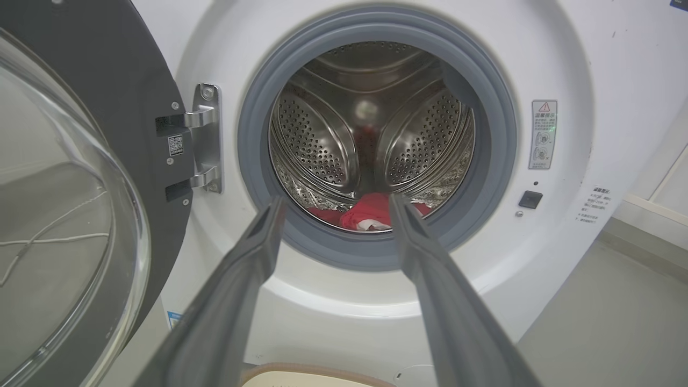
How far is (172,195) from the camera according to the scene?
0.969ft

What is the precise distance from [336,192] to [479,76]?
556mm

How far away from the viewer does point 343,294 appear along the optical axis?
0.437m

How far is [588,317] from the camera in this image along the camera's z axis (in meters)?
0.802

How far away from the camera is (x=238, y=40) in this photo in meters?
0.286

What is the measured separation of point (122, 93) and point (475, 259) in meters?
0.453

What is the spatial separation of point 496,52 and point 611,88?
120mm

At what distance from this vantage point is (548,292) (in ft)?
1.230

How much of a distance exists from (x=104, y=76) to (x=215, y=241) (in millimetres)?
255

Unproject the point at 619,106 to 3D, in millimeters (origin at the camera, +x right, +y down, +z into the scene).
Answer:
(287, -81, 260)

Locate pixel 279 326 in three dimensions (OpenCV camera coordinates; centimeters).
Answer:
(-10.8, 24.6, 45.9)

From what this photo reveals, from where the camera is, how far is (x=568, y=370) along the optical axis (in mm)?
638

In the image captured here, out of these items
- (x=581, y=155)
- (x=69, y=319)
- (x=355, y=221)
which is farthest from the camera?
(x=355, y=221)

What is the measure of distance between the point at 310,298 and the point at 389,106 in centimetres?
48.6

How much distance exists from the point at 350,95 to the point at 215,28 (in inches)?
16.42

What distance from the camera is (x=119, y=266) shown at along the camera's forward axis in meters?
0.213

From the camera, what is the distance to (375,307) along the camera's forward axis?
43.6 cm

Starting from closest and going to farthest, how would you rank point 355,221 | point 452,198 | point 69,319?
point 69,319 < point 452,198 < point 355,221

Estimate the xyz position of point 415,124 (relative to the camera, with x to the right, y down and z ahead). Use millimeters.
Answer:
(194, -158, 696)

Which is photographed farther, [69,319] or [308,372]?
[308,372]

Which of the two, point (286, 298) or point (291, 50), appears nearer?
point (291, 50)

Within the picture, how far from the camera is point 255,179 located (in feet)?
1.178

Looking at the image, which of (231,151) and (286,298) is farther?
(286,298)
